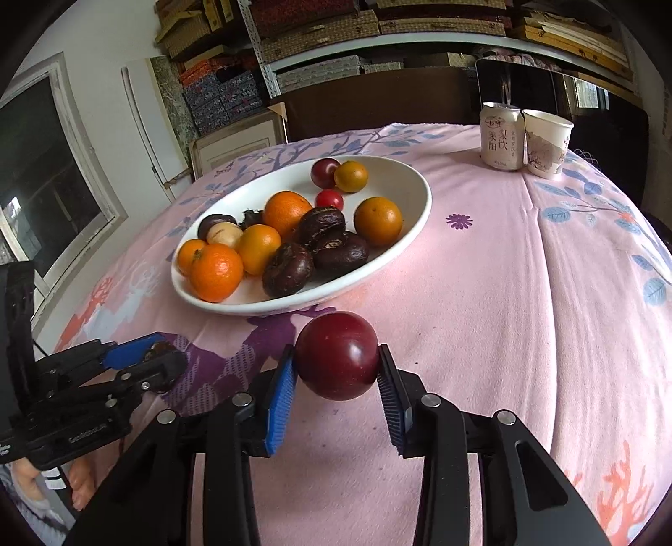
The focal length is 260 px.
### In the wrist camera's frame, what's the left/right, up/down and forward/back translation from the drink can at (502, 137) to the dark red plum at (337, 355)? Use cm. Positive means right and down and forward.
-20.7, 21.6, -13.6

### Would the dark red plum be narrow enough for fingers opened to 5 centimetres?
yep

